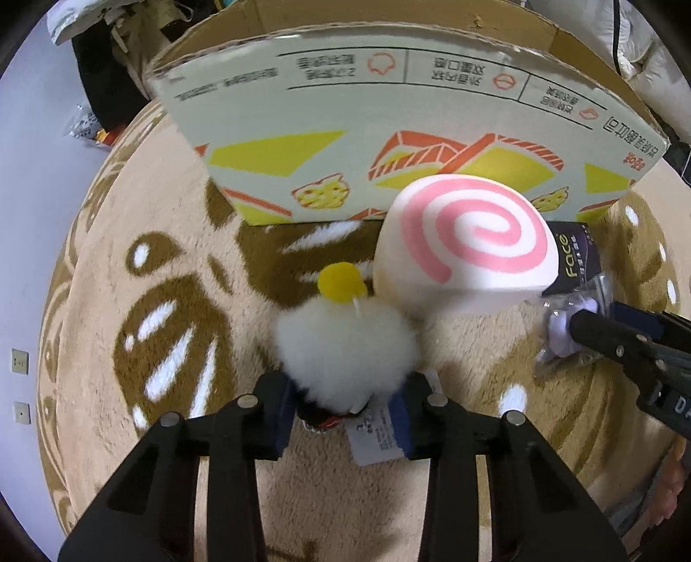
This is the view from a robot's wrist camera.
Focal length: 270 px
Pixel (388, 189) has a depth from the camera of 117 millimetres.
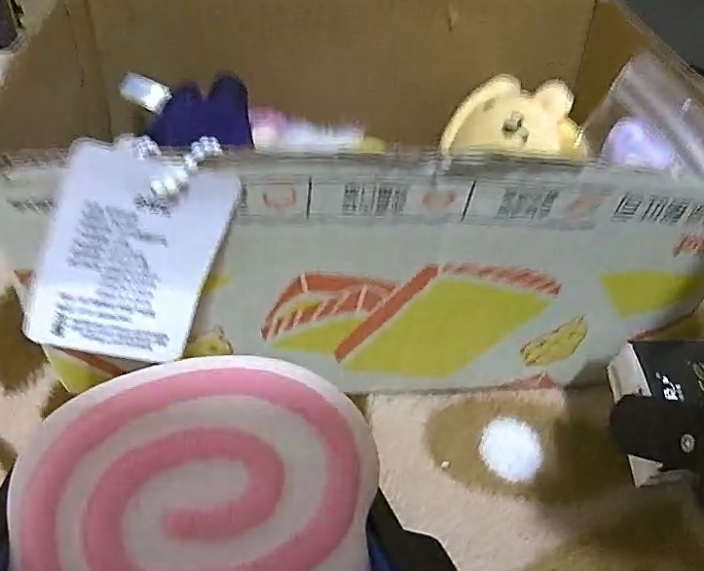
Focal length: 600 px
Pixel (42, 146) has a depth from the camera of 157 millimetres.
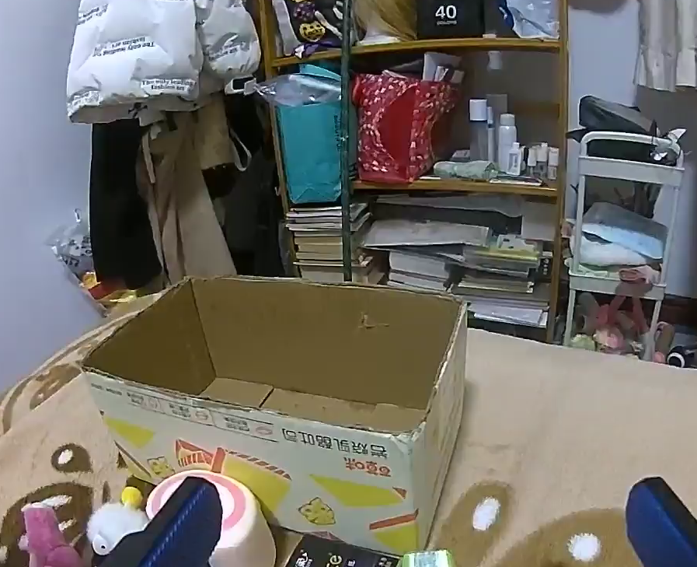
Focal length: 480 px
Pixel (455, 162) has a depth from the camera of 1080 millimetres.
